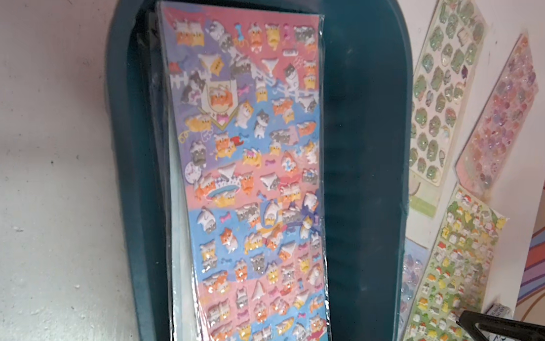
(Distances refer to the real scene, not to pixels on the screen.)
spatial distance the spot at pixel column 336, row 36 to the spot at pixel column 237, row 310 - 16.6 centimeters
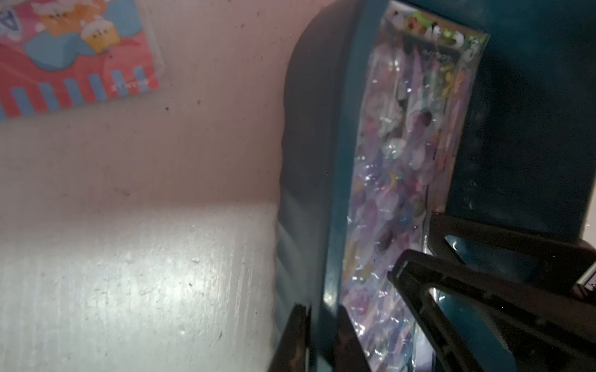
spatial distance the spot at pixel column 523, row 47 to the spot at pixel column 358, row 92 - 13.7 centimeters
